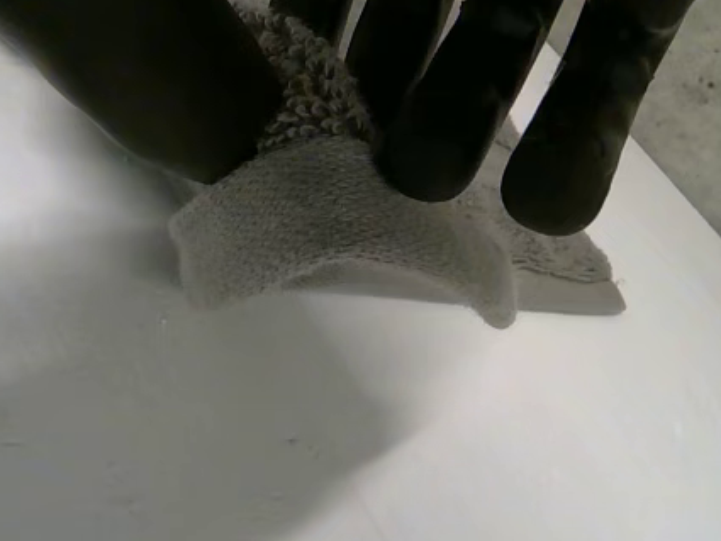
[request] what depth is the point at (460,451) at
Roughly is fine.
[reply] 20 centimetres
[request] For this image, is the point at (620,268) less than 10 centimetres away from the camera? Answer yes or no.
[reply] no
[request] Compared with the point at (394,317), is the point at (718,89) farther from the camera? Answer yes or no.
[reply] yes
